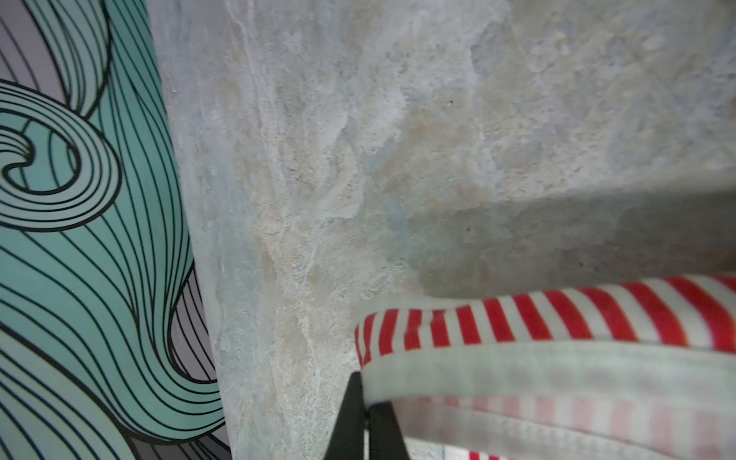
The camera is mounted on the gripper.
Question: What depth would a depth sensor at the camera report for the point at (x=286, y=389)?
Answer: 20.0 cm.

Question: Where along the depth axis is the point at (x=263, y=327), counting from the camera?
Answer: 20.7 cm.

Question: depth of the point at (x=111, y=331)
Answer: 23.0 cm.

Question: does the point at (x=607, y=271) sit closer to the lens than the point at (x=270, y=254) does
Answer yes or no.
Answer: Yes.

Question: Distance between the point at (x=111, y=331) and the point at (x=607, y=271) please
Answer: 35.3 cm.

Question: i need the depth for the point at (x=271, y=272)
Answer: 19.7 cm.

